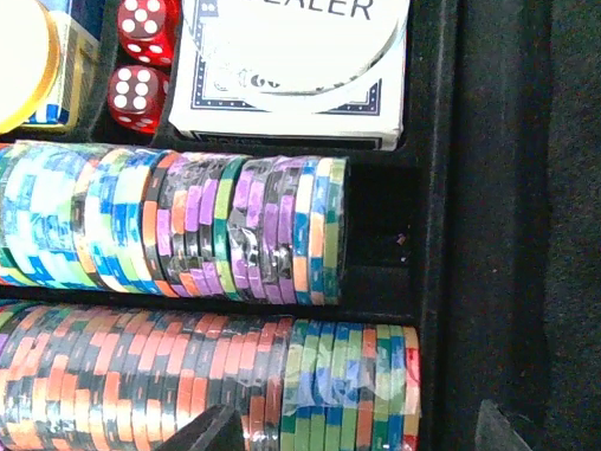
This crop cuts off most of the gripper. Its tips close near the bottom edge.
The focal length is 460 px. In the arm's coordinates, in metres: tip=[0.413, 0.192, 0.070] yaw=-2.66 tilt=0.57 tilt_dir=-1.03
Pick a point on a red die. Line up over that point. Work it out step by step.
Red die: at (136, 95)
Going straight down, the gripper lands at: (360, 422)
Offset right in the image ≈ -0.068 m
Offset up in the image ≈ 0.090 m
Image right, in the arm's axes = (cos(yaw), sin(yaw)) = (cos(-2.66), sin(-2.66)) = (-0.886, -0.463)
Image up, in the arm's axes = (-sin(yaw), cos(yaw)) = (0.463, -0.886)
Move = offset right × image right + offset up × image up = -0.068 × (-0.886, -0.463) + 0.090 × (0.463, -0.886) = (0.102, -0.048) m
New position = tip + move = (0.413, 0.192) + (0.102, -0.048) = (0.515, 0.144) m
Distance to move = √(0.102² + (-0.048)²) = 0.113 m
Lined up already (within 0.02 m)? 0.113 ≥ 0.02, so no
